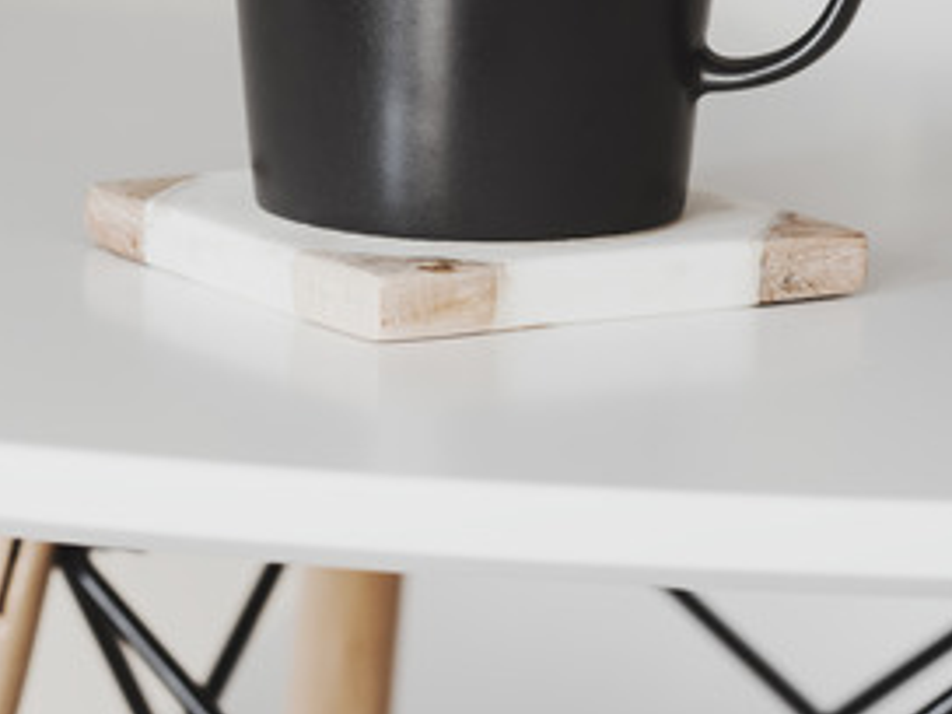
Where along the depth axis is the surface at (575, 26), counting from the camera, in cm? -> 91.5 centimeters
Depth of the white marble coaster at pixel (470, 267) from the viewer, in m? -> 0.879 meters
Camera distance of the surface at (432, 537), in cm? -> 78.3 centimeters
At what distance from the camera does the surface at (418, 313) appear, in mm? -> 870 millimeters
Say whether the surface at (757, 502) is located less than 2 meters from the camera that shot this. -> yes
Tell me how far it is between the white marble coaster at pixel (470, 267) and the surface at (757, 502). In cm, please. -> 10.8 centimeters
